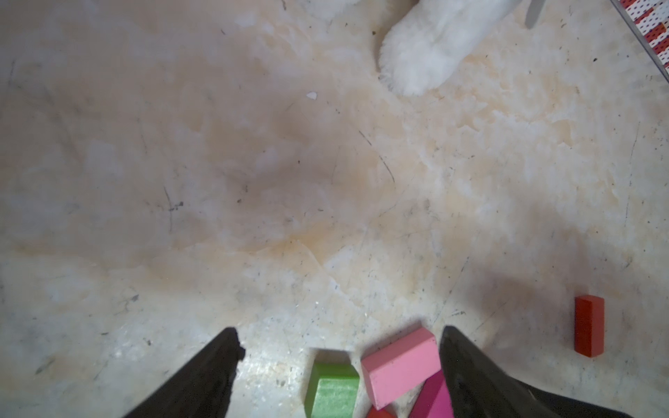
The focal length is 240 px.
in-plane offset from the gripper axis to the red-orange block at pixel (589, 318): Right 28.7 cm, down 13.9 cm.
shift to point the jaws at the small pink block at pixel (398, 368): Right 4.5 cm, down 8.9 cm.
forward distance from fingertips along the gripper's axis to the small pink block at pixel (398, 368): 4.1 cm.
